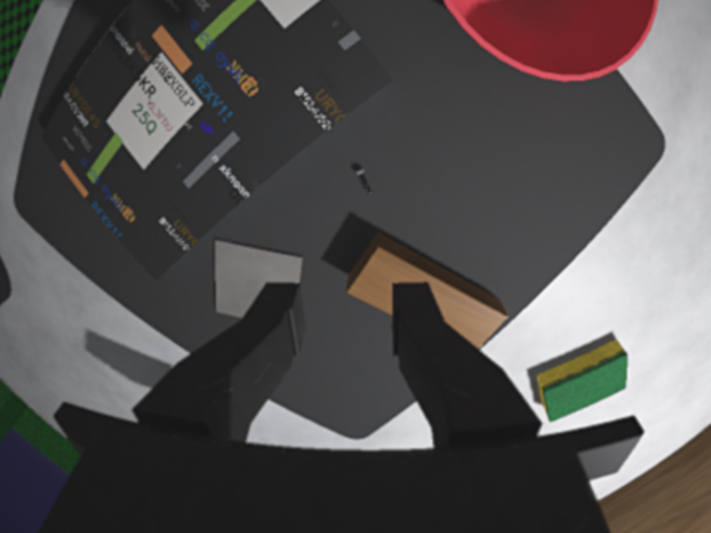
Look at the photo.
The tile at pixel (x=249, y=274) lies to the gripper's left.
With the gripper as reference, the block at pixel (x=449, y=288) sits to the right.
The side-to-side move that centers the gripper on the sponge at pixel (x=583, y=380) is 202 mm to the right.
